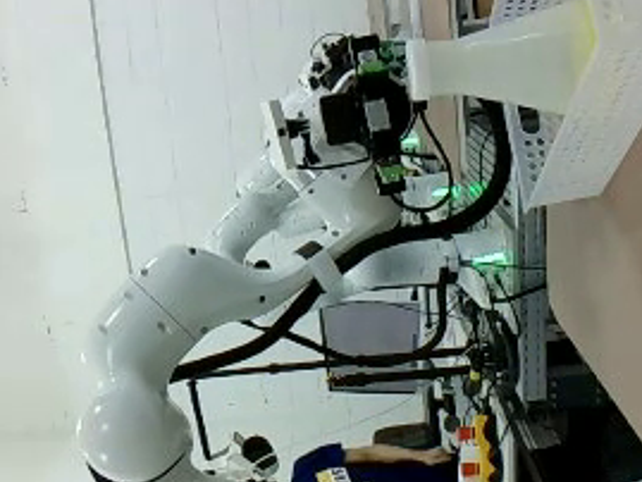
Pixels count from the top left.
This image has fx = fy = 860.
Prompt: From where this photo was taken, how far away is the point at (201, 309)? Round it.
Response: 90 cm.

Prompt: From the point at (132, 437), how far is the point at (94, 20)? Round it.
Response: 355 cm.

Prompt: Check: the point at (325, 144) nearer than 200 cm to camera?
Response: Yes.

